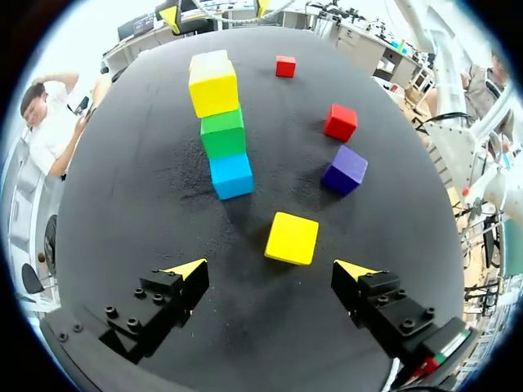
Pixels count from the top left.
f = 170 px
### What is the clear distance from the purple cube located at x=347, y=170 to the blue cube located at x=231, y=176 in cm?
6.3

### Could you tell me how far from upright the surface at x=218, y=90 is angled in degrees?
7

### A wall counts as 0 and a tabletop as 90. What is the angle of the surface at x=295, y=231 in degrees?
87

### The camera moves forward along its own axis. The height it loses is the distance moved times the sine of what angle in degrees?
67

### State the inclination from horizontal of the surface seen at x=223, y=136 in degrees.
85

